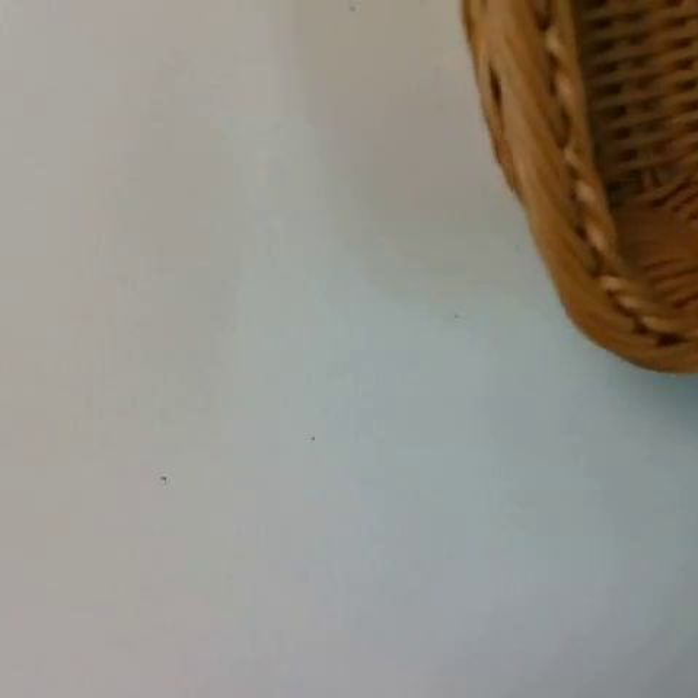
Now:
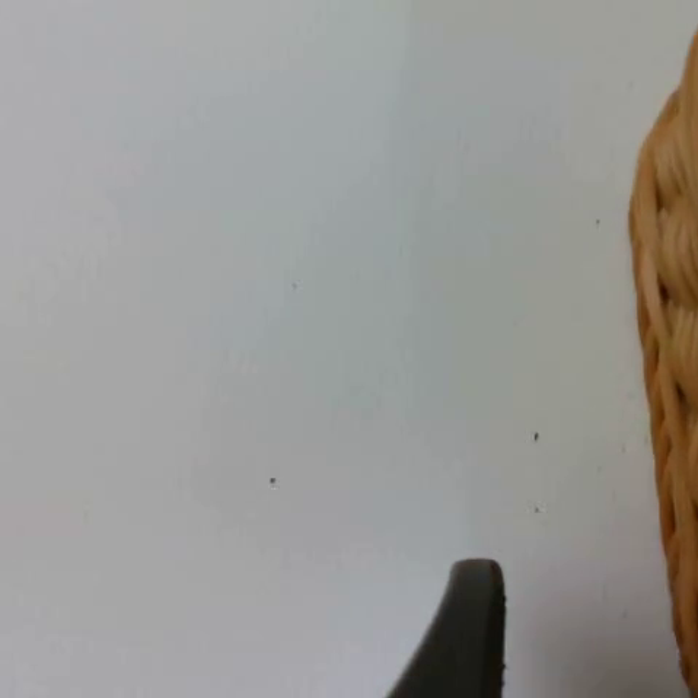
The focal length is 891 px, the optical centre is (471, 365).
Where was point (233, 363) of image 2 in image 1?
out of view
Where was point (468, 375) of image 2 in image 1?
out of view
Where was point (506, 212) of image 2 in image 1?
out of view
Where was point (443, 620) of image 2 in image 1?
on the gripper
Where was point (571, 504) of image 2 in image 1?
[379, 20]
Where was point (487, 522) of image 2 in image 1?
[305, 30]
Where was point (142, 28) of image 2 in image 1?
out of view
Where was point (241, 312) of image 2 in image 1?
out of view
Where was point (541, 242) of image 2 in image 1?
out of view
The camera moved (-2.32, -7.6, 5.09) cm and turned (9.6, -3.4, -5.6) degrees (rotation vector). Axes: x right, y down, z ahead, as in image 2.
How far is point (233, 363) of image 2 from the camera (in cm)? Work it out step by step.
Match in image 1: out of view, so can't triangulate
Depth ~ 15.6 cm
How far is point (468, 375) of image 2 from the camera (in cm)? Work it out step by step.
Match in image 1: out of view, so can't triangulate
Depth ~ 17.3 cm
